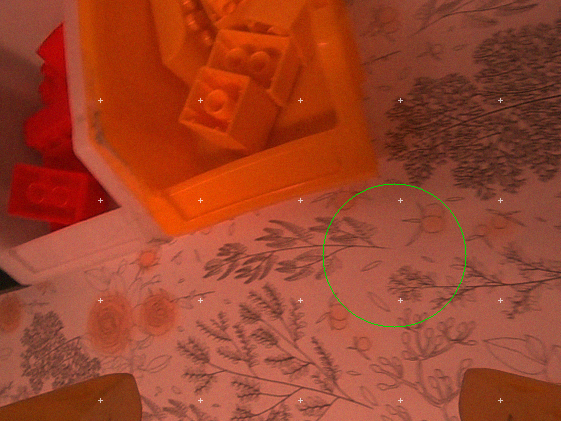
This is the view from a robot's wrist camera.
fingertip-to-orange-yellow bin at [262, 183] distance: 12.1 cm.
